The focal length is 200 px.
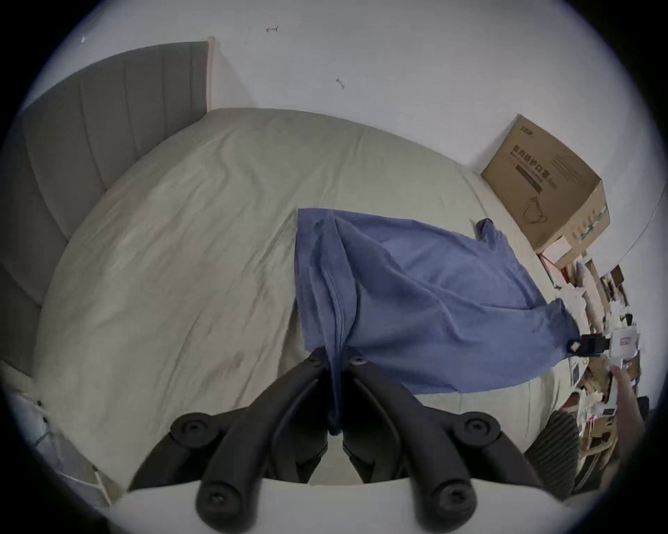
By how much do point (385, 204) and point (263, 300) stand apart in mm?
295

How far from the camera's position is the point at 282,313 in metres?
0.211

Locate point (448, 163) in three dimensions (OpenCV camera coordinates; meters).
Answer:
(0.531, -0.487, 0.740)

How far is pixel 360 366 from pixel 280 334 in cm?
13.7

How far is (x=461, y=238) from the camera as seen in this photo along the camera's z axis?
354 mm

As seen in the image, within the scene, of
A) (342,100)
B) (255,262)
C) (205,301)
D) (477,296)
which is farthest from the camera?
(342,100)

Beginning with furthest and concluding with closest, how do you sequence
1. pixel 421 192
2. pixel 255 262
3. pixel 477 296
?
pixel 421 192
pixel 477 296
pixel 255 262

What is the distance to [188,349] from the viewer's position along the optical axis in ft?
0.526

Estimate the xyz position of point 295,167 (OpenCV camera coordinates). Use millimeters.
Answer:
(-83, -213, 380)

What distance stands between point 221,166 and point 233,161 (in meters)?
0.030

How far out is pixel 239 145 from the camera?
0.402 m

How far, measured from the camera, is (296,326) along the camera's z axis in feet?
0.680

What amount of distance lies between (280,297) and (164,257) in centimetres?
17.8

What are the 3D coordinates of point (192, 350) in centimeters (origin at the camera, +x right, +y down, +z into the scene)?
(-14.9, 8.7, 16.2)

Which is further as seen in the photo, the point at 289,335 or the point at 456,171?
the point at 456,171

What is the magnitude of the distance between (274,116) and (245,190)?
523mm

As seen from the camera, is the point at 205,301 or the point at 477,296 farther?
the point at 477,296

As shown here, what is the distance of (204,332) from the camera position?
17.6cm

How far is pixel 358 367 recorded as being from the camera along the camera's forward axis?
8.2 centimetres

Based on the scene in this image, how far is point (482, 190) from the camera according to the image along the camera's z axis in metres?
0.697

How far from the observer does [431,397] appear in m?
0.192

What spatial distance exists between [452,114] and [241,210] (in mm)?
1028
